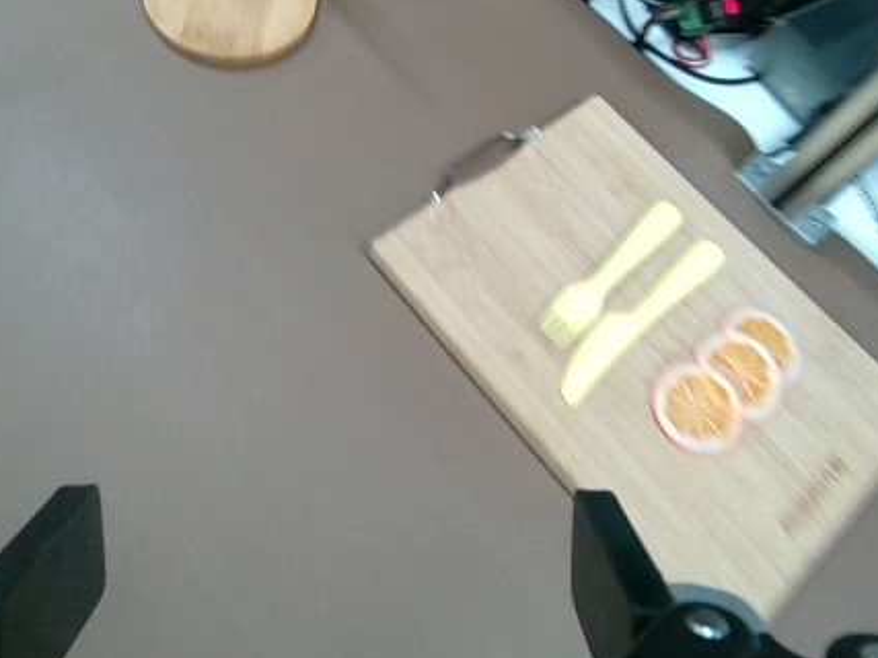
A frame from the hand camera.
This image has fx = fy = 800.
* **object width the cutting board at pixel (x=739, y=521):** 33 cm
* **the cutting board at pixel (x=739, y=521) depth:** 49 cm
